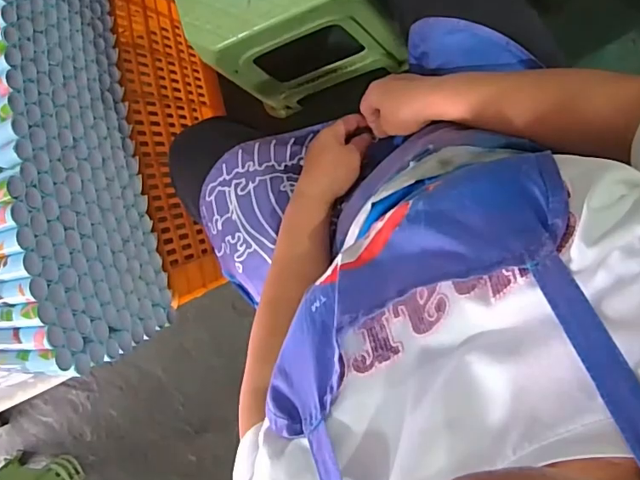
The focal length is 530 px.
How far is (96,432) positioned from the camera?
62.98 inches

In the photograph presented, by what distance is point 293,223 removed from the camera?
566mm

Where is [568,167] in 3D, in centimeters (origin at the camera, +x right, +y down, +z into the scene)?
(13.5, -3.6, 26.0)

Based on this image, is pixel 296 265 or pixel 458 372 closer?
pixel 458 372

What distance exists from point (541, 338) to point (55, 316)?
552 millimetres

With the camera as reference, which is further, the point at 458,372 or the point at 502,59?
the point at 502,59

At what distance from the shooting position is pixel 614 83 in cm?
36.7

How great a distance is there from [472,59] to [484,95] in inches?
3.13

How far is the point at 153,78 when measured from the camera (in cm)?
95.5

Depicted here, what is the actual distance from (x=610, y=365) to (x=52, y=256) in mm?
605

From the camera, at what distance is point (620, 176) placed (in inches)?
9.24

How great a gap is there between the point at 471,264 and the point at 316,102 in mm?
981

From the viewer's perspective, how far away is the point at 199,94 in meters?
1.149

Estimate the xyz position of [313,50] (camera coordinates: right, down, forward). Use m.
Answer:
(-0.021, -0.447, 1.186)

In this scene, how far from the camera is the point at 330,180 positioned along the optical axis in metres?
0.579

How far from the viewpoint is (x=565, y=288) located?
0.212 meters

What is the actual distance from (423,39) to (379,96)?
8.9cm

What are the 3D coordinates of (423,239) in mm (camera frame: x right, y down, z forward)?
(56, 0, 284)

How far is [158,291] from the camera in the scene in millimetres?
770

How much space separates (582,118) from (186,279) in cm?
74.1
